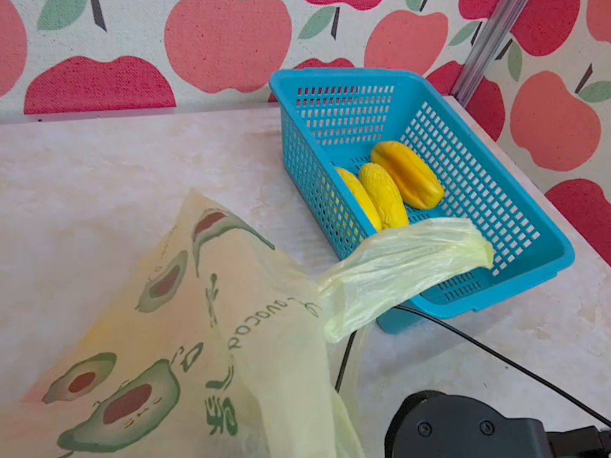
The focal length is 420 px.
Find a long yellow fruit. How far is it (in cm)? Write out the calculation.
Position in the image: (422, 190)
Edges: (383, 142), (434, 206)
Apparent span = √((434 - 383)² + (206 - 142)²) = 82 px
Real span ≈ 11.3 cm
Distance from the camera = focal length × real span / apparent span = 420 × 11.3 / 82 = 57.9 cm
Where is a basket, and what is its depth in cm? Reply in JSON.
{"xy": [347, 109], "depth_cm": 58.8}
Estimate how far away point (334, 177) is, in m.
0.43
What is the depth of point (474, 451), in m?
0.18
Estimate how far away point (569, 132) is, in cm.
75.4
